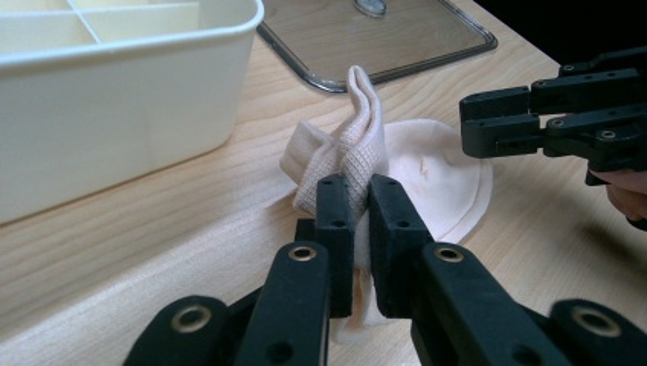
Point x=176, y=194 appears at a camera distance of 16.3 cm.
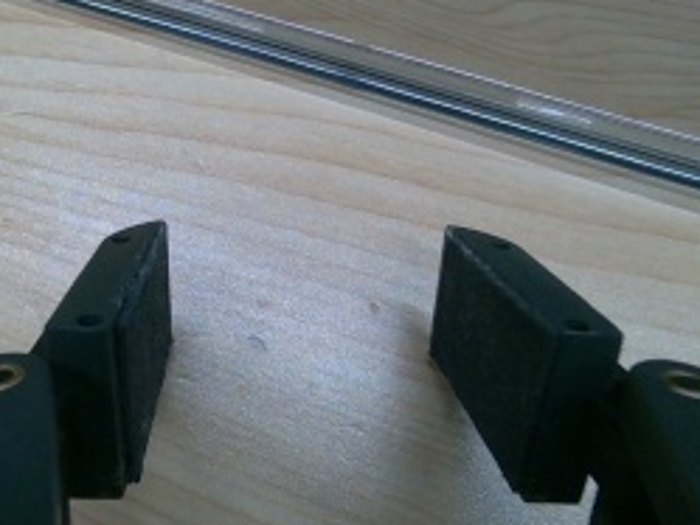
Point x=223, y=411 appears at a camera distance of 10.0 cm.
